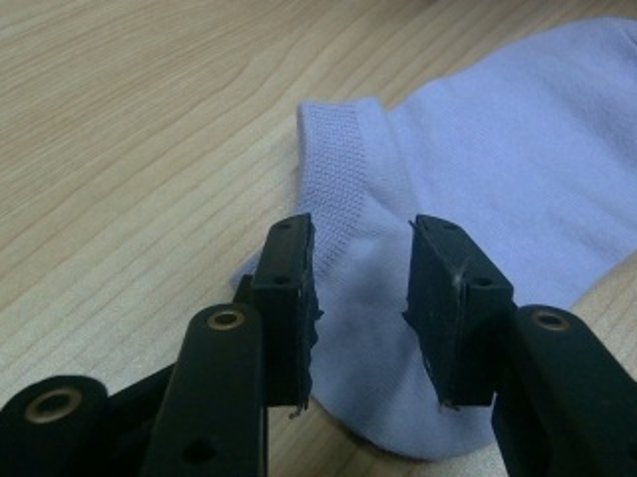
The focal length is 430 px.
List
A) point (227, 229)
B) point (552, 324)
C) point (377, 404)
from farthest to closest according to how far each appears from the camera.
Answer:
point (227, 229) → point (377, 404) → point (552, 324)

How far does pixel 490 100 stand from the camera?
146 mm

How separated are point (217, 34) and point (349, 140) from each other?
0.082 metres

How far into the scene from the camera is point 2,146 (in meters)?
0.139

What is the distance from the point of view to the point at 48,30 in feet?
0.544

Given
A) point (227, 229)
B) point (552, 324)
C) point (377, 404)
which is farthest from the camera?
point (227, 229)

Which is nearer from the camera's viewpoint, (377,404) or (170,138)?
(377,404)

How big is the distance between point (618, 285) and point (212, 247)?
116mm

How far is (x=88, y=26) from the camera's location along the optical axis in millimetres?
167

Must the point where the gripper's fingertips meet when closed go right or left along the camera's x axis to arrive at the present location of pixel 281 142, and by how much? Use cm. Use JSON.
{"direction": "left", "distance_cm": 2.3}

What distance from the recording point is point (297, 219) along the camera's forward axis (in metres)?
0.094

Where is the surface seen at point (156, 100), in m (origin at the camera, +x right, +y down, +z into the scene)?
(-0.056, -0.048, 0.150)

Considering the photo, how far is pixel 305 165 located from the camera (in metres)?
0.119

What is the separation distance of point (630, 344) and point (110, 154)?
0.528 ft

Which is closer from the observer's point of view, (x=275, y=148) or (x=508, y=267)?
(x=508, y=267)

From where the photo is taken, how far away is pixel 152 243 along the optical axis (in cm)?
12.4

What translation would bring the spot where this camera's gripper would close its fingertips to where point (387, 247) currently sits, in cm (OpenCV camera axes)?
(0.8, -0.5, 0.2)

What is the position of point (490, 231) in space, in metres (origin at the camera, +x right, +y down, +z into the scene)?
(0.048, -0.002, 0.119)

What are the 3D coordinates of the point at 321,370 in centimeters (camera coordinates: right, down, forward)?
(0.1, 3.2, 10.6)

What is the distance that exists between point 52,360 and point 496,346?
103 mm

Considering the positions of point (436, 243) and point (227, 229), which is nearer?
point (436, 243)

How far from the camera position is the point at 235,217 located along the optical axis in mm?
128

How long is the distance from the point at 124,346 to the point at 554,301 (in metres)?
0.111

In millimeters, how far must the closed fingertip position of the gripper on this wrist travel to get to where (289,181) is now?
38

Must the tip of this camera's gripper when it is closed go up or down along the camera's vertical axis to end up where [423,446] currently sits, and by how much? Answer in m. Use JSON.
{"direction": "down", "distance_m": 0.040}

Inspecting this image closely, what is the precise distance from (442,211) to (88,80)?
13.1cm

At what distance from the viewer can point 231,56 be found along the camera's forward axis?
0.161m
